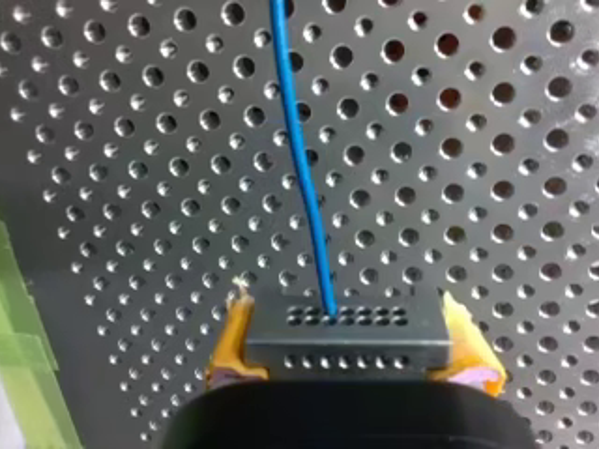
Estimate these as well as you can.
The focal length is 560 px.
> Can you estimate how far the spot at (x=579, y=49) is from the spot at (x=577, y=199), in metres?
0.060
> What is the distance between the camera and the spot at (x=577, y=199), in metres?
0.226
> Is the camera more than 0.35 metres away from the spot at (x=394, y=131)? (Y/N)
N.
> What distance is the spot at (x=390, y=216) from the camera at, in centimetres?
25.1
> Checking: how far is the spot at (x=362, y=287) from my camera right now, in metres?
0.268
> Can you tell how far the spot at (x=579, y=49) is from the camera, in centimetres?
20.1
